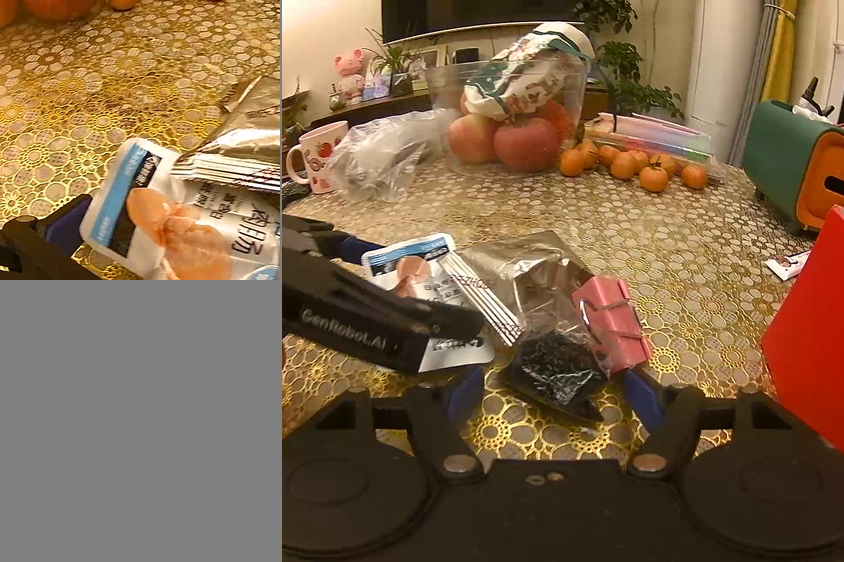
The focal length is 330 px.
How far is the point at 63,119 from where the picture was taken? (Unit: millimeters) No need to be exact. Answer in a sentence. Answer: I'd say 213 millimeters.
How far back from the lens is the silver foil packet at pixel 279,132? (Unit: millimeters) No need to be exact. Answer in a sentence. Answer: The silver foil packet at pixel 279,132 sits about 145 millimeters away.
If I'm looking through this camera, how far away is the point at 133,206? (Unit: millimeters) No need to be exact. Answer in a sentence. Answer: That's 144 millimeters.
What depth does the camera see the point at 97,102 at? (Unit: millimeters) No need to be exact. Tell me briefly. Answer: Roughly 223 millimeters from the viewpoint.
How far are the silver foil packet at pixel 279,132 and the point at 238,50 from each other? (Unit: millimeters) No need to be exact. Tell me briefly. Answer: Roughly 143 millimeters in a straight line.
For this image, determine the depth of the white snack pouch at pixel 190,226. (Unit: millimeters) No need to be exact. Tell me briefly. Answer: Approximately 137 millimeters.
